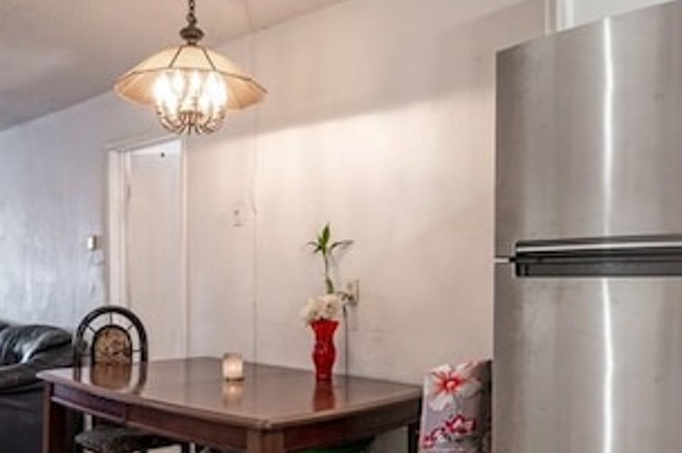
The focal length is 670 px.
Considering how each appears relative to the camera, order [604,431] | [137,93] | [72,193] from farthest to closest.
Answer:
[72,193] > [137,93] > [604,431]

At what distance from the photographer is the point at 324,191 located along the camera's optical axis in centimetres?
303

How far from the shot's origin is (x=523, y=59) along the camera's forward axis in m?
1.67

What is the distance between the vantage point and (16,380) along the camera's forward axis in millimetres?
3979

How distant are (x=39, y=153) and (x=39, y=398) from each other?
6.34 feet

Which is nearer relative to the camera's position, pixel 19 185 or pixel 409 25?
pixel 409 25

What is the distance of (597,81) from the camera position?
1.54 m

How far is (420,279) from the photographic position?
8.68 feet

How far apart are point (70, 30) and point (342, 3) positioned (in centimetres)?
136

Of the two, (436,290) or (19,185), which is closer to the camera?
(436,290)

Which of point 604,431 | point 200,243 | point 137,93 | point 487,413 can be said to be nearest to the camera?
point 604,431

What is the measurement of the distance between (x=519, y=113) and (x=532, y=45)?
160mm

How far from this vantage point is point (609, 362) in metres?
1.46

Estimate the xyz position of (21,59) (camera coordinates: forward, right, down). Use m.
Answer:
(3.73, -1.79, -0.93)

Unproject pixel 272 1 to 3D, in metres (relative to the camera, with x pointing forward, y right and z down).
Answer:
(3.04, -0.31, -0.99)

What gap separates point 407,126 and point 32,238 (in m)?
3.58

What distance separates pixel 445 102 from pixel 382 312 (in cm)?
87

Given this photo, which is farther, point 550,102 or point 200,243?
point 200,243

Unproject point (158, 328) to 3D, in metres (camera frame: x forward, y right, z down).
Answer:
(4.22, -1.18, 0.66)

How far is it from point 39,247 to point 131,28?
2.43 meters

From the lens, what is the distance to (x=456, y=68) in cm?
262

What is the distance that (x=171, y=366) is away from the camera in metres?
3.05

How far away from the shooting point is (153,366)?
3030mm
